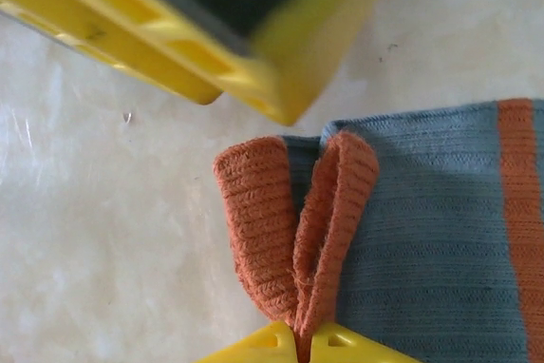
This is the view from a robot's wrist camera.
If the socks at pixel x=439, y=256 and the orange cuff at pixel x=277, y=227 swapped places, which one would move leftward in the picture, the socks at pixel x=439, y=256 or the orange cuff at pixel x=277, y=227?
the socks
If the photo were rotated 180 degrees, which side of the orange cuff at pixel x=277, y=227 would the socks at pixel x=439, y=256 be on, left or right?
left
